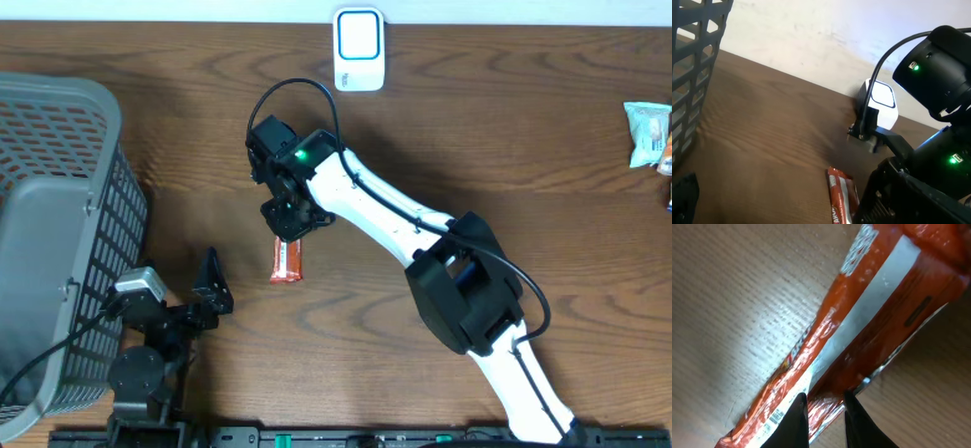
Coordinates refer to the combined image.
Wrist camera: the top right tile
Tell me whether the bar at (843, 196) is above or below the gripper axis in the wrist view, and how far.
16.2 centimetres down

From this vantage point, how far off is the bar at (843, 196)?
28.8 centimetres

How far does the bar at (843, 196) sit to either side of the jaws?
7.1 centimetres to the right

